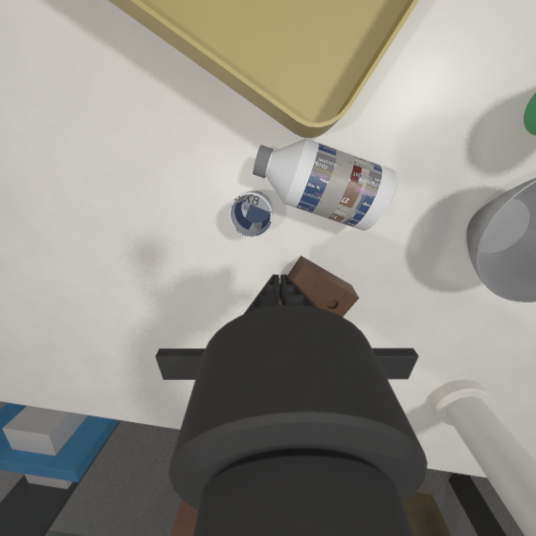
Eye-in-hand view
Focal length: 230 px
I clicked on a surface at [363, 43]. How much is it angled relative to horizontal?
~0°
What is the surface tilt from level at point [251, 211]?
~0°
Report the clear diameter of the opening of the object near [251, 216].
~4 centimetres
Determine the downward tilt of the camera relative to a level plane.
~67°
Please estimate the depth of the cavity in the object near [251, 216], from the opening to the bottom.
~5 centimetres
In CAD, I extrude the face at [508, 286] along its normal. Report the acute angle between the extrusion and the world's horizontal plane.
~25°
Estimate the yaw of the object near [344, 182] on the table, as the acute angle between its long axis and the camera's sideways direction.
~18°
